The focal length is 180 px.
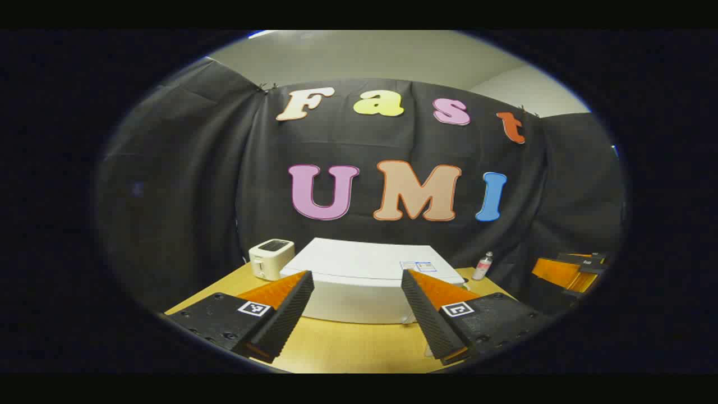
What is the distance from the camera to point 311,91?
72.3cm

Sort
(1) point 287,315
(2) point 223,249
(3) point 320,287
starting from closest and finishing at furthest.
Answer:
(1) point 287,315 < (3) point 320,287 < (2) point 223,249

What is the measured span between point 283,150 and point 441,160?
70.1 centimetres

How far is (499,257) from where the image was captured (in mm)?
691

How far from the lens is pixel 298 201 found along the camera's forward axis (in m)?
0.732

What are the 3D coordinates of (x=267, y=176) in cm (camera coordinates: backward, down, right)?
(-73.5, -14.6, -41.6)

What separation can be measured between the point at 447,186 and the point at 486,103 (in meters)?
0.542

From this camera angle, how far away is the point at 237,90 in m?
0.541

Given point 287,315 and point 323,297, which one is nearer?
point 287,315

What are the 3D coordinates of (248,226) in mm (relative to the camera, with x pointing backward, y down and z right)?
(-739, 119, -531)

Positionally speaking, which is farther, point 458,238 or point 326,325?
point 458,238

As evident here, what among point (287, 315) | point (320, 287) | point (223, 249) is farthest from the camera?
point (223, 249)

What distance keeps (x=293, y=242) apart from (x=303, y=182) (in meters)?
0.305

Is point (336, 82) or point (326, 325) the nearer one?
point (326, 325)

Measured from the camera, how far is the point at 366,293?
333 millimetres

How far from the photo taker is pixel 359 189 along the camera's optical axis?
71.4 cm

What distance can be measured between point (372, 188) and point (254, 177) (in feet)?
1.817

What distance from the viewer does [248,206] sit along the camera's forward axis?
73.4cm

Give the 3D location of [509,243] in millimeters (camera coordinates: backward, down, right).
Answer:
(-679, 232, 797)

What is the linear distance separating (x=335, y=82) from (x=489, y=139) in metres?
0.819

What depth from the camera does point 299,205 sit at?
0.732 m

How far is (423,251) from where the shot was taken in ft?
1.725

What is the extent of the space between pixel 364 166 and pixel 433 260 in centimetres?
47.5
